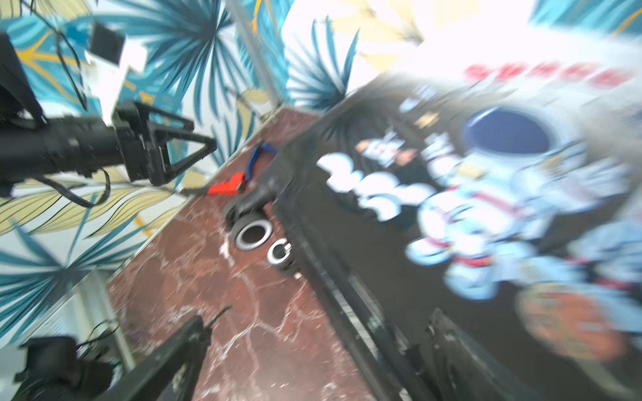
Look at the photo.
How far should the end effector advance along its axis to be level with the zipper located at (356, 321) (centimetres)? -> ~4.6 centimetres.
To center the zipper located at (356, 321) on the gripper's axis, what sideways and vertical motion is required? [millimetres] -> Right 29 millimetres, down 60 millimetres.
